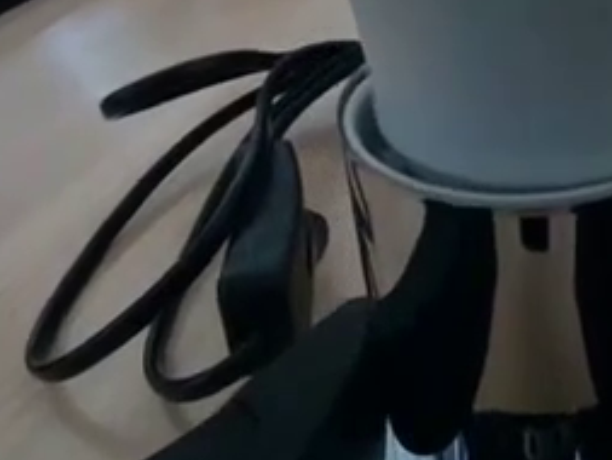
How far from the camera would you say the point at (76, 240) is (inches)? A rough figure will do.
9 inches.
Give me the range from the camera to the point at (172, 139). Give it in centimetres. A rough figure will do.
27 centimetres.
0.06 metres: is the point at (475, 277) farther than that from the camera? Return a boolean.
True
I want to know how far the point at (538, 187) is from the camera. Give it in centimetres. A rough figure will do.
7 centimetres.
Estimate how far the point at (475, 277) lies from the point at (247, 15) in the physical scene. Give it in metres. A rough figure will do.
0.29 metres.
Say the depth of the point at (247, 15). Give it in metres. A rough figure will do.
0.34 metres.
